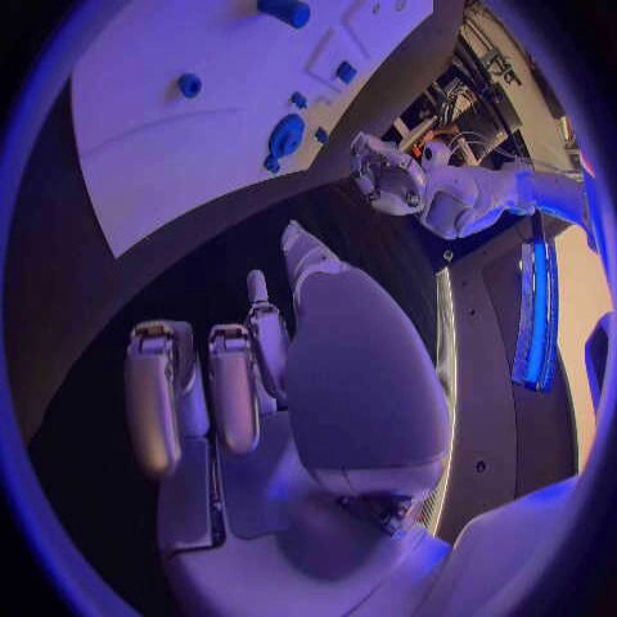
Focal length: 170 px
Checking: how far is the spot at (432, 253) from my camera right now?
around 209.4cm

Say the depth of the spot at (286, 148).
around 20.9cm

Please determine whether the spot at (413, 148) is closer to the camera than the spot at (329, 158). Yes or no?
no

